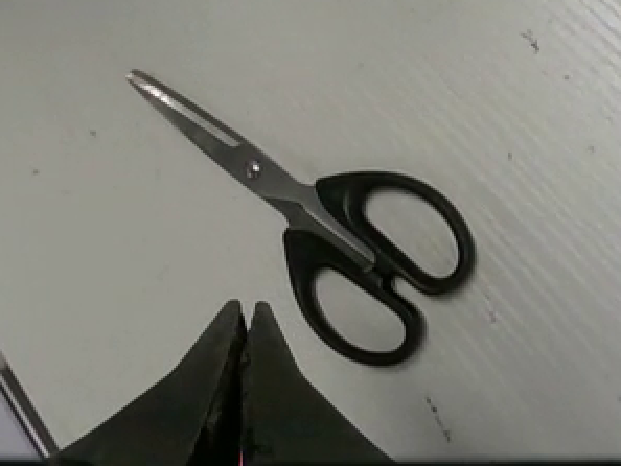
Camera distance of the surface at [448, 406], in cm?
Around 27.2 cm
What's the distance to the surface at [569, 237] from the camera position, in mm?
Around 257 mm
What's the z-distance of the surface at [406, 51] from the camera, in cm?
Around 28.0 cm
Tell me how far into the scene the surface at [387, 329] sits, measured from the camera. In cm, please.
Around 28.0 cm
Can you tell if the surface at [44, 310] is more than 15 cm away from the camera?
Yep
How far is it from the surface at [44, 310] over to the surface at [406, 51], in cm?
Around 18.7 cm
